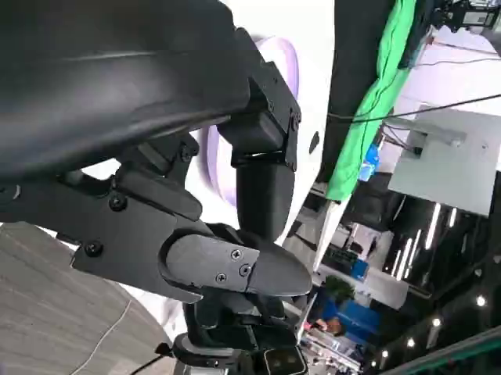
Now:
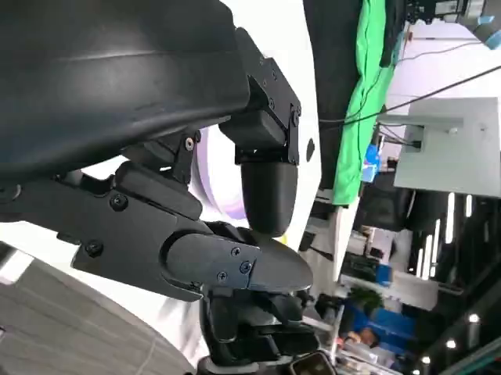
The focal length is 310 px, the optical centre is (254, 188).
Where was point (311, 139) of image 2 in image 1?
[316, 132]
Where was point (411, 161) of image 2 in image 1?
[408, 167]
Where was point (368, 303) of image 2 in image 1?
[340, 294]
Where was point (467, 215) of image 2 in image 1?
[449, 226]
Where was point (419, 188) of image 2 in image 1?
[410, 194]
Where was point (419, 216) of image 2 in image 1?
[404, 220]
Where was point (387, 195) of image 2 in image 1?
[378, 195]
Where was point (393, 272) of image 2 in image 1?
[369, 268]
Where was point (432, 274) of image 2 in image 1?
[405, 276]
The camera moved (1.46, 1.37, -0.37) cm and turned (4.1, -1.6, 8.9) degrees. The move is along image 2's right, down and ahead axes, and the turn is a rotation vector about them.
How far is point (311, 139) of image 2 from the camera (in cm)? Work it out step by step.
Same point in image 1: (316, 132)
Lens distortion: small
Corrected for the turn = (316, 132) rotated by (-4.1, 1.6, -8.9) degrees = (317, 145)
Parallax in x = 317 − 311 = 6 px, too small to triangulate
Estimated depth ≈ 71.2 cm
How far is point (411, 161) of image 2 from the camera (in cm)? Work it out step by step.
Same point in image 1: (408, 167)
Lens distortion: small
Corrected for the turn = (408, 167) rotated by (-4.1, 1.6, -8.9) degrees = (415, 165)
Parallax in x = 415 − 411 = 4 px, too small to triangulate
Estimated depth ≈ 120.8 cm
